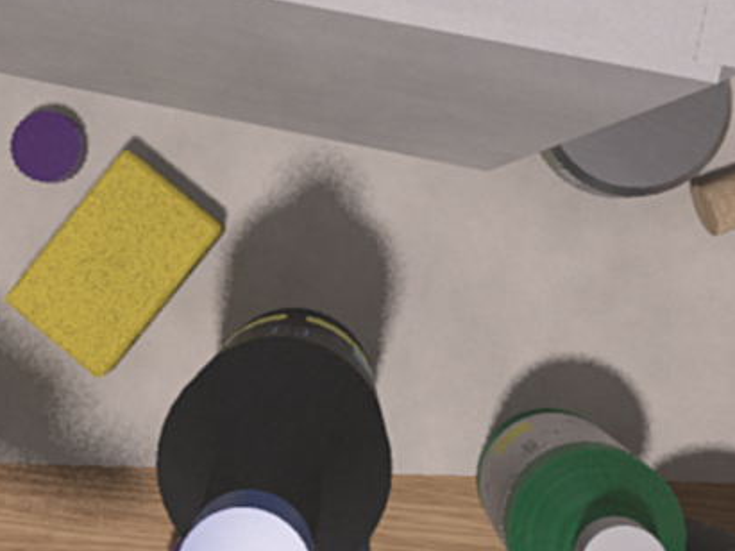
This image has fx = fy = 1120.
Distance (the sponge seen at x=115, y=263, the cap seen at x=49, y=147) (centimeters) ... 7
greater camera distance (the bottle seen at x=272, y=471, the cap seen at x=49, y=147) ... cap
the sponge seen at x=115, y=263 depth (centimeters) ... 51
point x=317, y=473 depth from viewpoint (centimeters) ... 31
